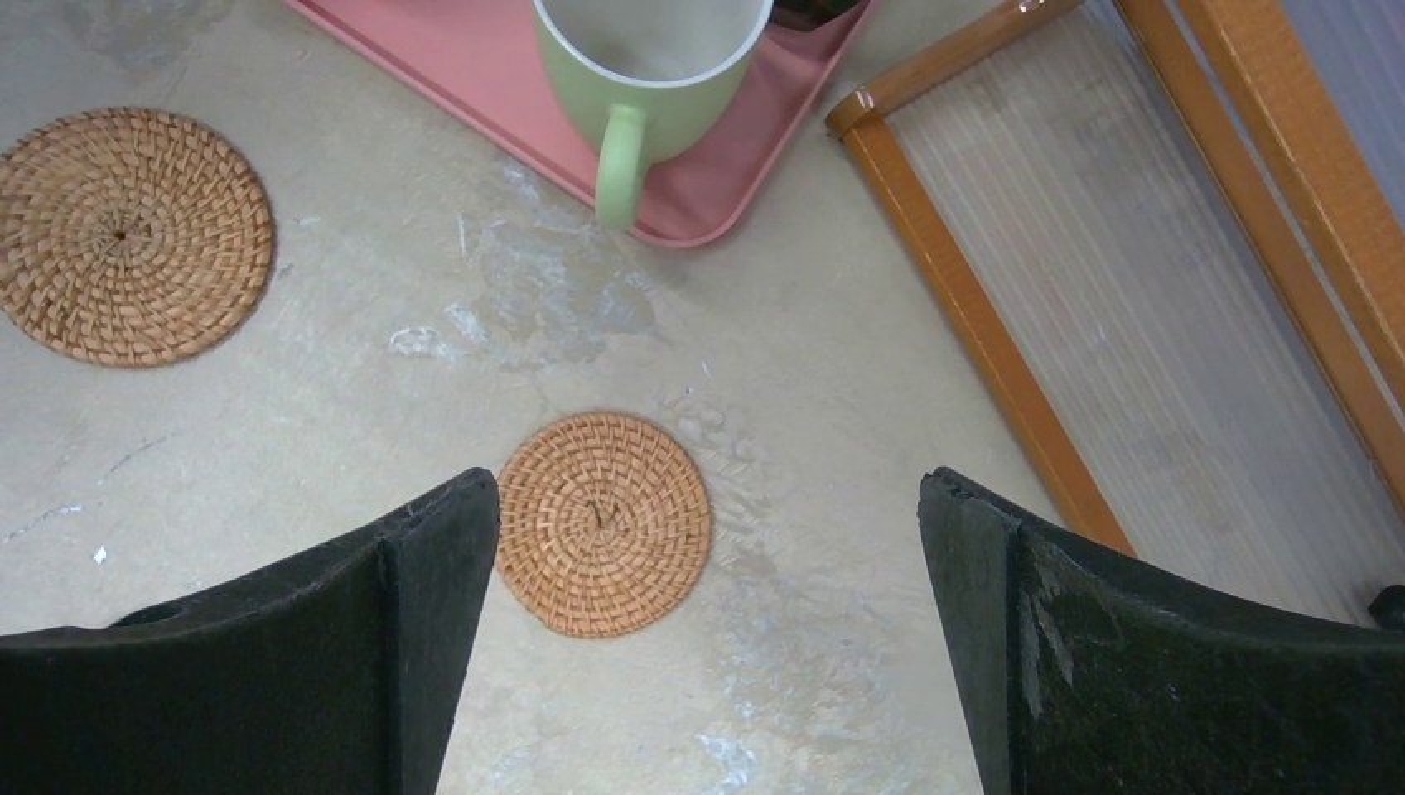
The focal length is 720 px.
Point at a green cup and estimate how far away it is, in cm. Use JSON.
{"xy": [646, 58], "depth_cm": 33.0}
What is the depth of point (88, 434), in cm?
29.0
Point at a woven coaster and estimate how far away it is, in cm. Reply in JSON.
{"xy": [133, 202], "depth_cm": 29.2}
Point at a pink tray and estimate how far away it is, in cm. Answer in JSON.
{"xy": [456, 45], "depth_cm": 31.8}
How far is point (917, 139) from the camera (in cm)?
35.4
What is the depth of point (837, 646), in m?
0.341
